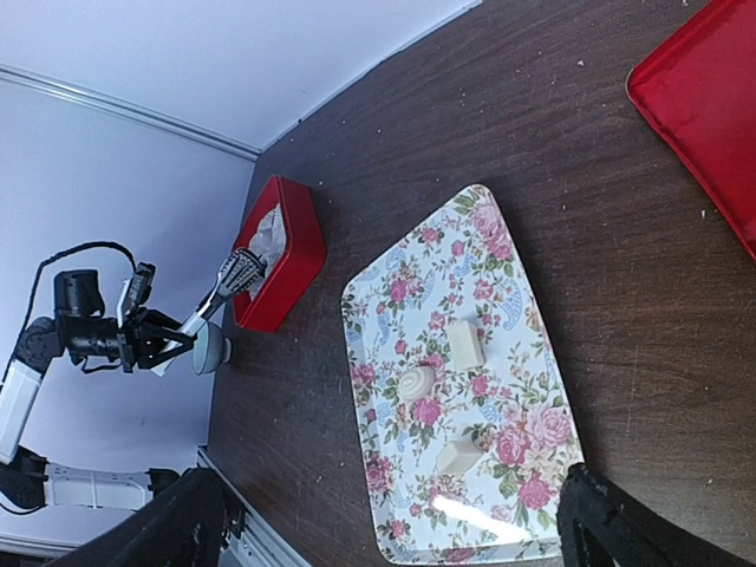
If this photo were printed across a two-page spread, which page would the floral tray at pixel (521, 295) be on, left or right?
Right
For a narrow frame that holds only half the photo, left or right, which half should go in so the red lid at pixel (710, 106) is excluded?
Left
To protect a centred gripper from the floral tray at pixel (521, 295), on which side should a bumper pad go, right or left?
Right
